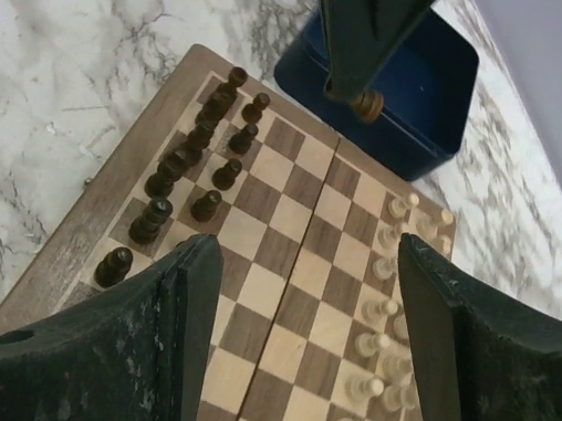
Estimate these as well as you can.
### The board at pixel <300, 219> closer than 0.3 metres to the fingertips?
Yes.

